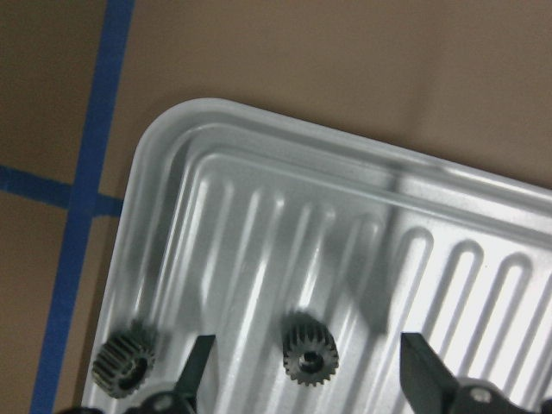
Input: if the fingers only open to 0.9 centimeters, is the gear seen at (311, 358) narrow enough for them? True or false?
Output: False.
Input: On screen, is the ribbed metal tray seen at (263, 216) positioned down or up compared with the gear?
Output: Up.
